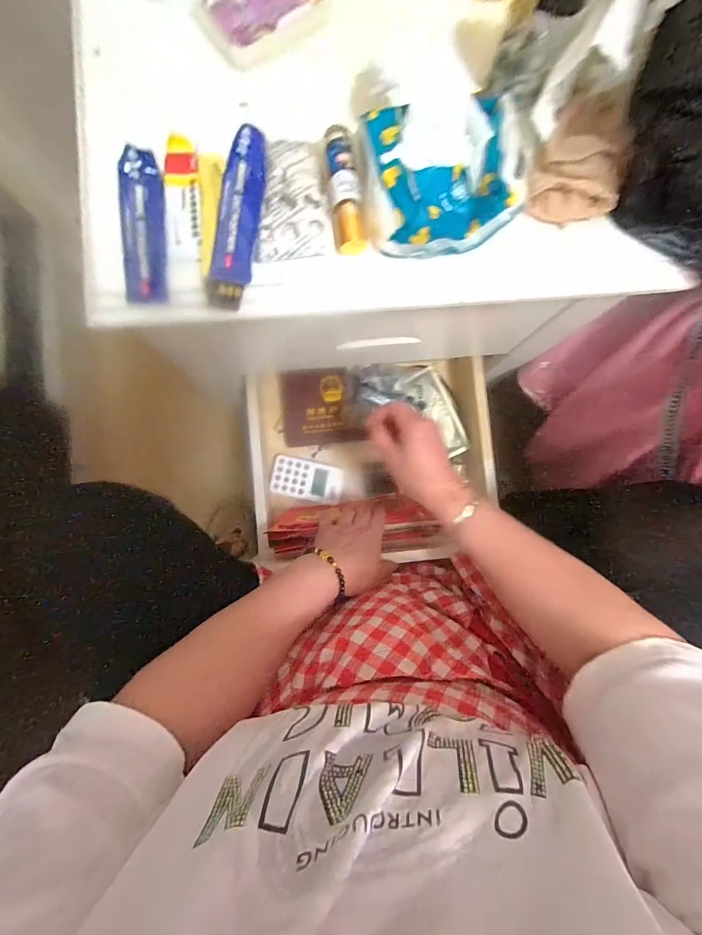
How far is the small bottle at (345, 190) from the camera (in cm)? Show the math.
Endpoints: (334, 125), (353, 255)
Actual size ≈ 9.3 cm
Size in pixels = √((353 - 334)² + (255 - 125)²) = 131 px
Focal length ≈ 380 px
Distance = focal length × actual size / size in pixels = 380 × 9.3 / 131 = 27.0 cm
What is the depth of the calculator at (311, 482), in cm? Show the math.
Endpoints: (271, 474), (344, 487)
Actual size ≈ 11.3 cm
Size in pixels = √((344 - 271)² + (487 - 474)²) = 74 px
Distance = focal length × actual size / size in pixels = 380 × 11.3 / 74 = 58.0 cm
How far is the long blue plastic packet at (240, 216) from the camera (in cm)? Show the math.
Endpoints: (253, 125), (224, 309)
Actual size ≈ 12.5 cm
Size in pixels = √((253 - 224)² + (309 - 125)²) = 186 px
Distance = focal length × actual size / size in pixels = 380 × 12.5 / 186 = 25.5 cm
